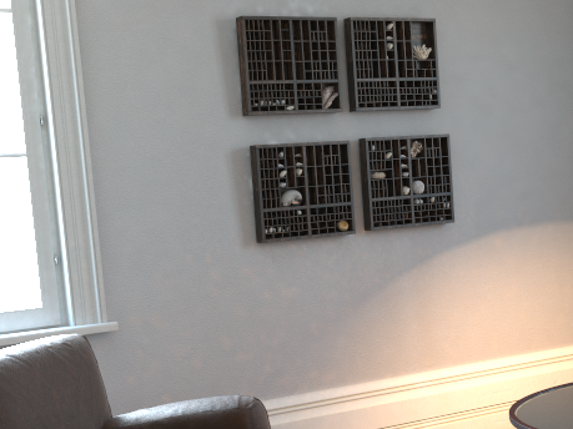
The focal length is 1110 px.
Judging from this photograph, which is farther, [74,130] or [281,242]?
[281,242]

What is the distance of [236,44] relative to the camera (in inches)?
187

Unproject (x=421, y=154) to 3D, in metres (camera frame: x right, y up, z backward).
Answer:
(0.62, 0.28, -5.12)

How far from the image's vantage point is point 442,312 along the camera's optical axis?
5.18m

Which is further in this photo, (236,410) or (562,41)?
(562,41)

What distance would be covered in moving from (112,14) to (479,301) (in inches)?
85.8

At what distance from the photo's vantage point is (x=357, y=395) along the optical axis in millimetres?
4900

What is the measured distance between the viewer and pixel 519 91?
5476 millimetres

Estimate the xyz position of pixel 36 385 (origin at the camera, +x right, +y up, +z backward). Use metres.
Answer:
(-0.72, -0.50, -3.19)

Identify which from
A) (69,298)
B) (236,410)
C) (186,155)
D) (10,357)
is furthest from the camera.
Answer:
(186,155)

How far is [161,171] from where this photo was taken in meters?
4.55

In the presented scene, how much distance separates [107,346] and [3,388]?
1.38 metres

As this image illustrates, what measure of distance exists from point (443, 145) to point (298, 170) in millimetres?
801

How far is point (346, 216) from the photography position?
4891 mm

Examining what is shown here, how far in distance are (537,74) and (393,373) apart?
1699 millimetres

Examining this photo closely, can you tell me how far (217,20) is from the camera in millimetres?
4710

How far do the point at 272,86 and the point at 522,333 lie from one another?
1.78 meters

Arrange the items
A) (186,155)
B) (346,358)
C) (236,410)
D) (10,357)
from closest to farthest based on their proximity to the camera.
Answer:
1. (10,357)
2. (236,410)
3. (186,155)
4. (346,358)

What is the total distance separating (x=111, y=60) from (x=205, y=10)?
0.48 m

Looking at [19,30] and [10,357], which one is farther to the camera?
[19,30]

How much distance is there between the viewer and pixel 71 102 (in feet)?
14.3

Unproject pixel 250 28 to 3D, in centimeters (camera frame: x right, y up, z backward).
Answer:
(-15, 79, -473)

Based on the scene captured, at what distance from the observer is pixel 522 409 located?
3152 millimetres
